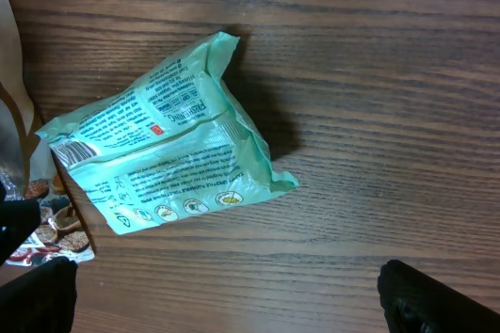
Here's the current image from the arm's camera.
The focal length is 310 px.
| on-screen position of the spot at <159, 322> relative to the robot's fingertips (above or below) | below |
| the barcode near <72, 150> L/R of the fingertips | left |
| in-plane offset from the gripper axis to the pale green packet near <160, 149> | 3cm left, 2cm up |
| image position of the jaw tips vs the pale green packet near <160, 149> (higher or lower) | lower |
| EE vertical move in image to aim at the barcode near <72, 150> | up |
